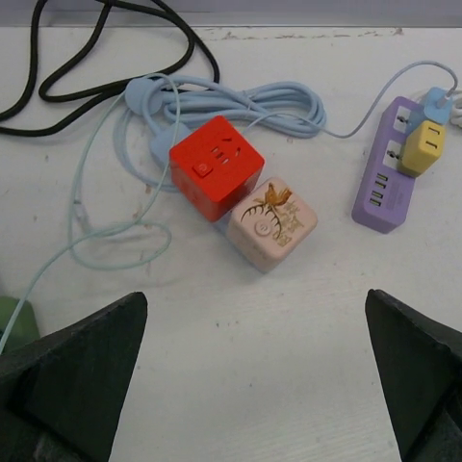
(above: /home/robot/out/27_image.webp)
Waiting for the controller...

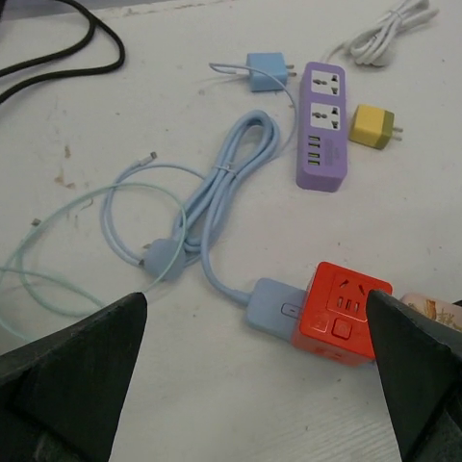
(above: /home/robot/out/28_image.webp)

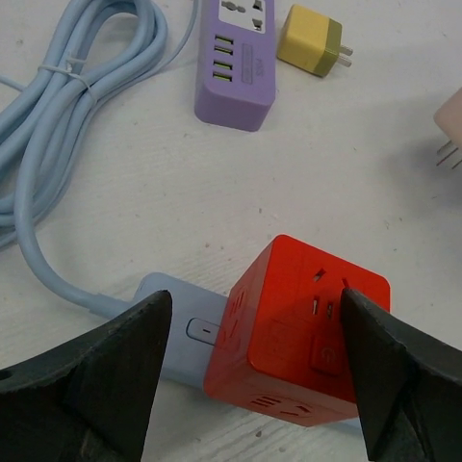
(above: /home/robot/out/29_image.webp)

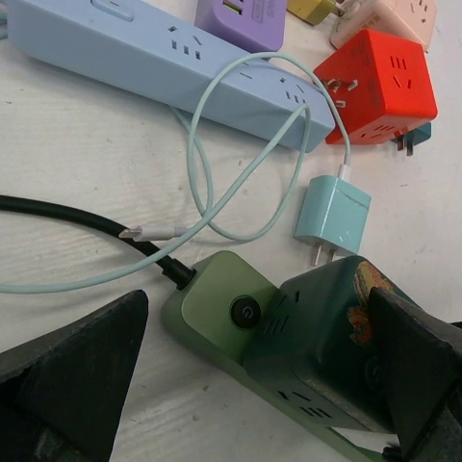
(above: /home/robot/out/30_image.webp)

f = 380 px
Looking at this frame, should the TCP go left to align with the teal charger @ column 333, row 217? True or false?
False.
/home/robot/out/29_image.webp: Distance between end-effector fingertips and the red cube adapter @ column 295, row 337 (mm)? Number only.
23
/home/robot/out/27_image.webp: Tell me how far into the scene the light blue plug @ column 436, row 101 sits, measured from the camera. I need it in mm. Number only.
387
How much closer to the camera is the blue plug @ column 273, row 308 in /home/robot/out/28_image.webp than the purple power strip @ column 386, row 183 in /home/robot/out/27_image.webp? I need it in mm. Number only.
64
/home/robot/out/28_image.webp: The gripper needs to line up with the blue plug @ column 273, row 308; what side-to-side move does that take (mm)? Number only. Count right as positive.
5
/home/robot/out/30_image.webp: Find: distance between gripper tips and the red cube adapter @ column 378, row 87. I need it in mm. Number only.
164
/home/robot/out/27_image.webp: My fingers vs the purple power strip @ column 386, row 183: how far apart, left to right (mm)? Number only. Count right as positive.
125
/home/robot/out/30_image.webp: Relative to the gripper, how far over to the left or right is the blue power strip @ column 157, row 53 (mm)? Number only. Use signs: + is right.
-48
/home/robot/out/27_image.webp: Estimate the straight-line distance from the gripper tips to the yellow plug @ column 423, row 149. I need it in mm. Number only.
282
